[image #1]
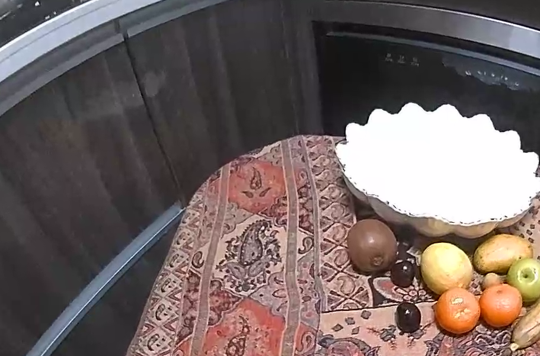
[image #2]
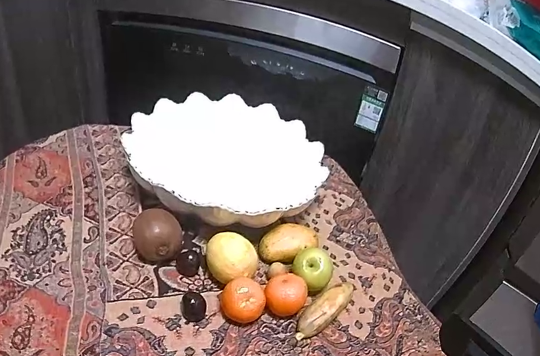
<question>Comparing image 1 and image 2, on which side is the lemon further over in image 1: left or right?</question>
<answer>right</answer>
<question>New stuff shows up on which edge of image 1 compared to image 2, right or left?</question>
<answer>left</answer>
